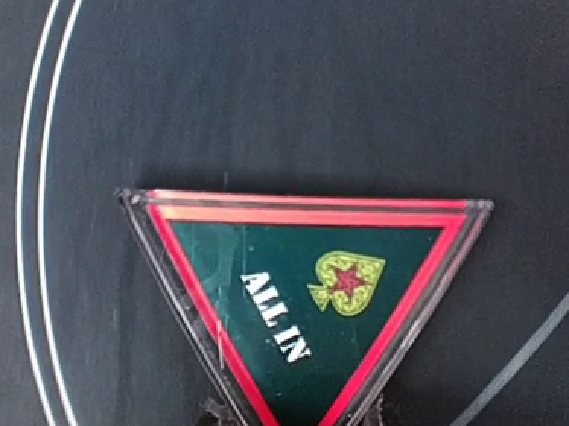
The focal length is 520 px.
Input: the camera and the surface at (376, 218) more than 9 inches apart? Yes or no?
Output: no
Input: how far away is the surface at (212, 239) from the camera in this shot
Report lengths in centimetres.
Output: 9.6
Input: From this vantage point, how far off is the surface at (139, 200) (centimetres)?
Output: 9.8
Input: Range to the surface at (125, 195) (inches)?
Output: 3.9
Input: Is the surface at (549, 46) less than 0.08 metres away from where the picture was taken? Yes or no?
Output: no
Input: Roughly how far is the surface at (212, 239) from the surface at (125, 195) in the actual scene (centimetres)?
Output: 2.0
